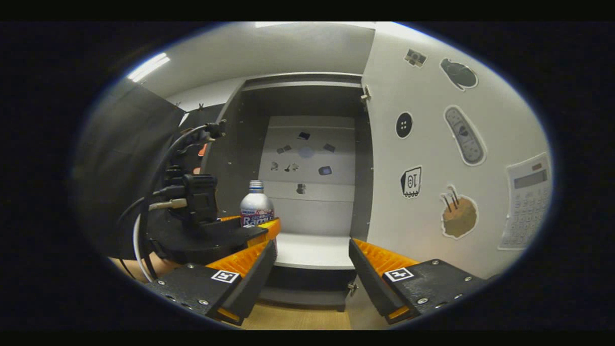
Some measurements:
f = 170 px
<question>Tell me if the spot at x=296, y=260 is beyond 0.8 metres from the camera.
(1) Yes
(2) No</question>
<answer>(2) No</answer>
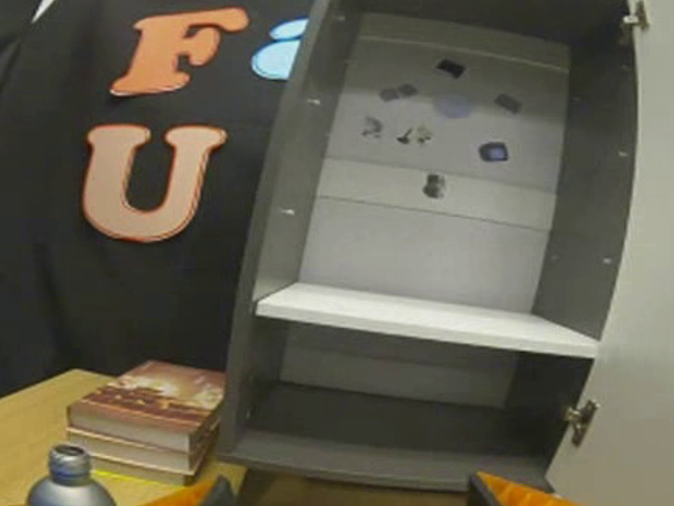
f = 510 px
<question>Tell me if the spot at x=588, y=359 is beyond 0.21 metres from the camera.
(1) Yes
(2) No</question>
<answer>(1) Yes</answer>
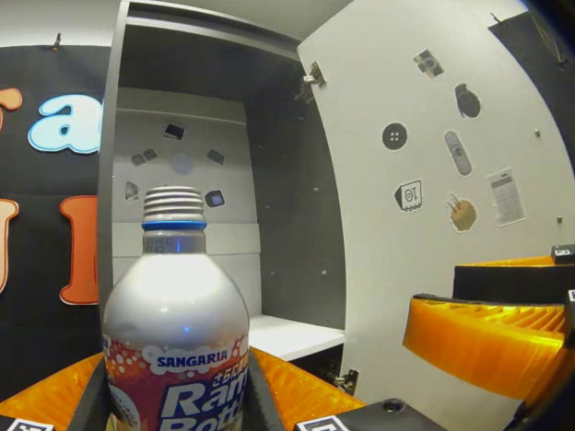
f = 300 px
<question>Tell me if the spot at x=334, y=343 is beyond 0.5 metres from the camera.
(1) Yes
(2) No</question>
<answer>(2) No</answer>
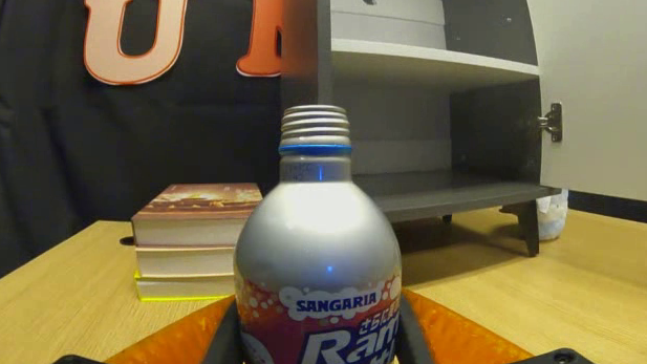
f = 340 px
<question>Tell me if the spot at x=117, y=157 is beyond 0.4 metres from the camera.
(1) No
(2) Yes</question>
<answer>(2) Yes</answer>
